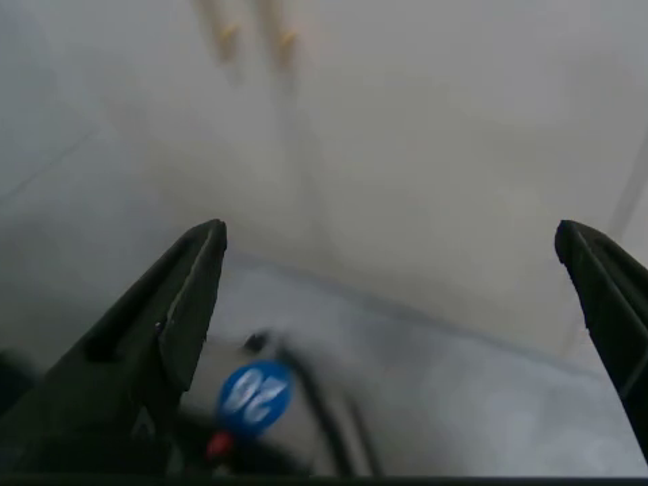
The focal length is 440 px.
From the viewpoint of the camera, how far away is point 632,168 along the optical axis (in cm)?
31.3

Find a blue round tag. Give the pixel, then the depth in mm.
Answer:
[255,393], 581 mm

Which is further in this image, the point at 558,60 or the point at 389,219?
the point at 389,219

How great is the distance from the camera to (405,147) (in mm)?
419

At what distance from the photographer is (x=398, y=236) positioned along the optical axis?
0.530 meters

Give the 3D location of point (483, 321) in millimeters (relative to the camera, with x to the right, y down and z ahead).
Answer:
(213, 106, 572)

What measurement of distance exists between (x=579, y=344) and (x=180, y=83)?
560 millimetres

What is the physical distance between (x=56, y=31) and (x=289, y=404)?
1.803 ft

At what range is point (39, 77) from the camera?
0.621 m

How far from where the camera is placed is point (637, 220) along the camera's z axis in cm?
34.3

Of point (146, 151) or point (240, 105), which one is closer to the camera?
point (240, 105)

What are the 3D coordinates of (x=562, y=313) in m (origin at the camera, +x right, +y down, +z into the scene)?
(0.269, 0.080, 0.477)

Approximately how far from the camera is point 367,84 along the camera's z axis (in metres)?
0.387

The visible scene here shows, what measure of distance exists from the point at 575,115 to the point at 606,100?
0.023 metres

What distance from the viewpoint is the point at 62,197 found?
692mm

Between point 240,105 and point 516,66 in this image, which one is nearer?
point 516,66

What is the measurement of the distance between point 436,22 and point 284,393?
465mm

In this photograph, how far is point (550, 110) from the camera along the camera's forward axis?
1.036ft
